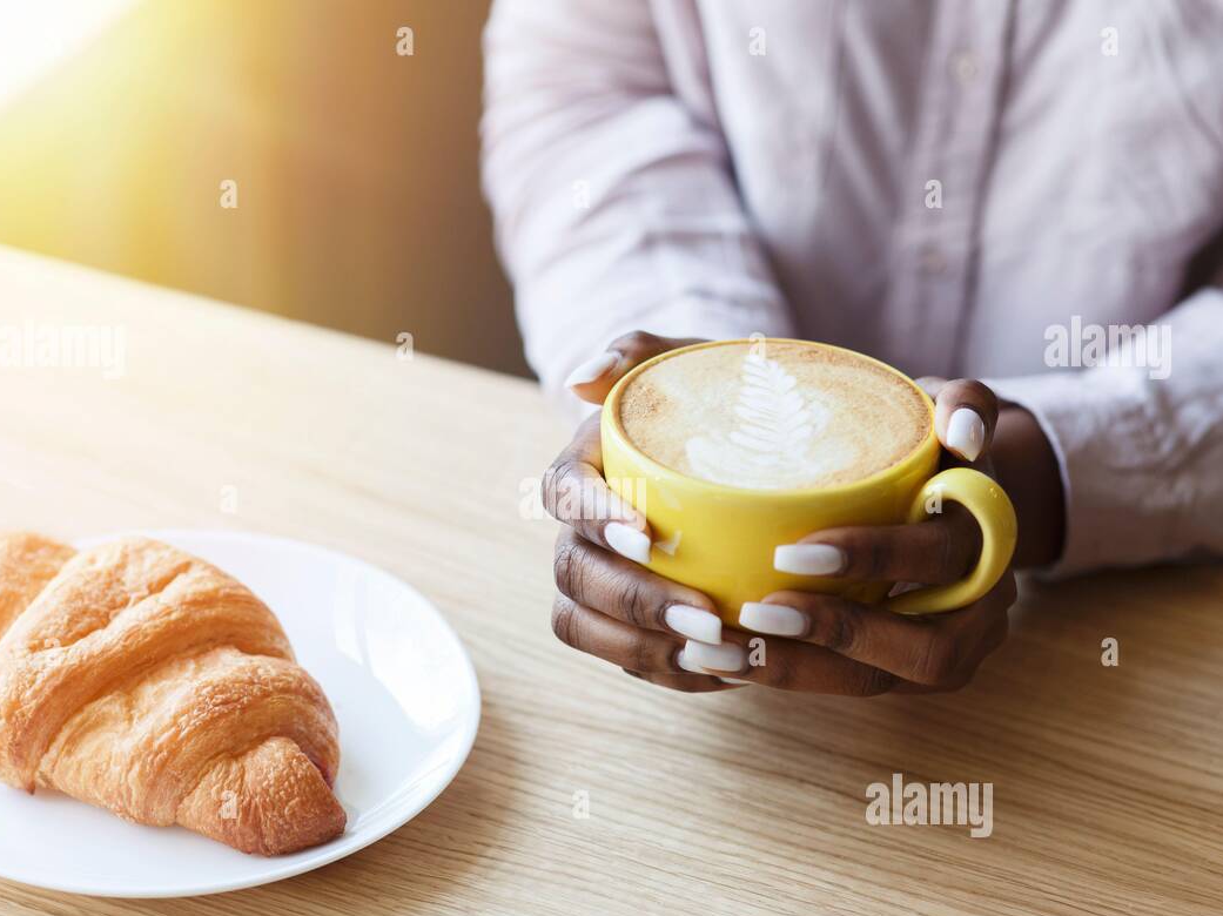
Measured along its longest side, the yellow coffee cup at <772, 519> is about 12 cm.
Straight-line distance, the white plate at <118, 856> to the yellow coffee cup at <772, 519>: 22 cm.
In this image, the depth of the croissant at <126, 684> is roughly 64 cm.
